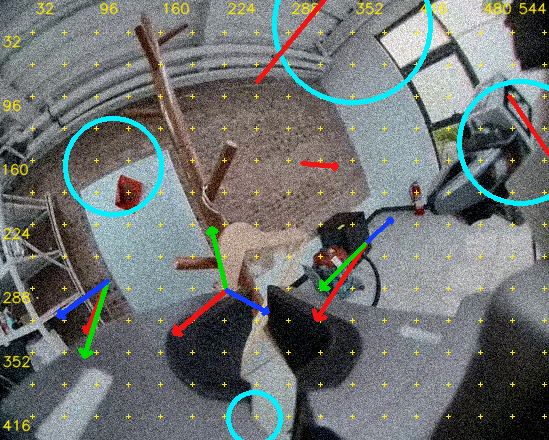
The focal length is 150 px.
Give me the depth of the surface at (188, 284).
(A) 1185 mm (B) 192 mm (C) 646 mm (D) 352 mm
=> (C) 646 mm
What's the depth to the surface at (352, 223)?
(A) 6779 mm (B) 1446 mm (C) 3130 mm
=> (B) 1446 mm
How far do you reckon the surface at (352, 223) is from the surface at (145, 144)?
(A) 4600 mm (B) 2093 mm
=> (B) 2093 mm
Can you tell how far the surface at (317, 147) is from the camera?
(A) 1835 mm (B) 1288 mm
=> (A) 1835 mm
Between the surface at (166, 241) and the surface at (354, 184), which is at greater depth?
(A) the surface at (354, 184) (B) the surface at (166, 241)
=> (A) the surface at (354, 184)
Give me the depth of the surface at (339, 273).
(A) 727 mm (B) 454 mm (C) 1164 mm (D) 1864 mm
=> (C) 1164 mm
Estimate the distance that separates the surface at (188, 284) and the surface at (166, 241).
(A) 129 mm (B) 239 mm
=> (B) 239 mm
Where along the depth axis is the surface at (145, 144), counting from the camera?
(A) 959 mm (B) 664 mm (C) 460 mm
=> (A) 959 mm
